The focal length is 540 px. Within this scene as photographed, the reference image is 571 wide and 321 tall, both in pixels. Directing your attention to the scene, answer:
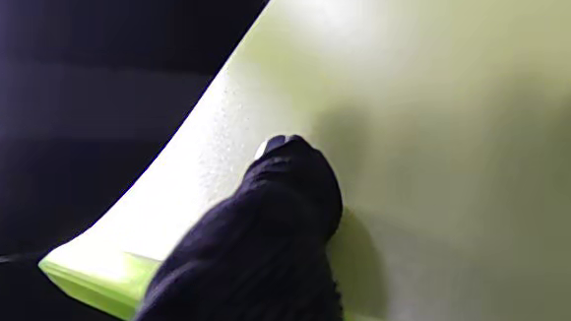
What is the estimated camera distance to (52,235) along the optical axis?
2089mm

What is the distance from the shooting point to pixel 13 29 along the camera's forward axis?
224.9cm

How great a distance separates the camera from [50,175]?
2146mm

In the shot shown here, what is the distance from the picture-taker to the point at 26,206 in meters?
2.08

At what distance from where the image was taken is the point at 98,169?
2.25 m

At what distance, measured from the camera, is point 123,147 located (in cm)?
232.9

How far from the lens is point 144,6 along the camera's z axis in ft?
8.54

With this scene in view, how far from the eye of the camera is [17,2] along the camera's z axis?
2292mm
